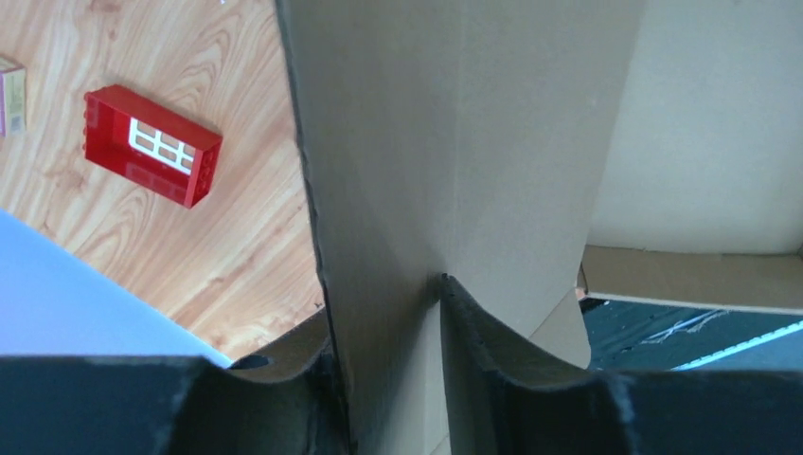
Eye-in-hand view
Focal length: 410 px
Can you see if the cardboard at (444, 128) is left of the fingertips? no
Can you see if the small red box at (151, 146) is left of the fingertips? yes
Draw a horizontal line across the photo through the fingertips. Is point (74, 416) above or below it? below
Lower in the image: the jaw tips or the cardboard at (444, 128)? the jaw tips
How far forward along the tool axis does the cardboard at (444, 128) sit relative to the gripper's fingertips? 2.3 centimetres
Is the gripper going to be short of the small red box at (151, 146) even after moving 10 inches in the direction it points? no
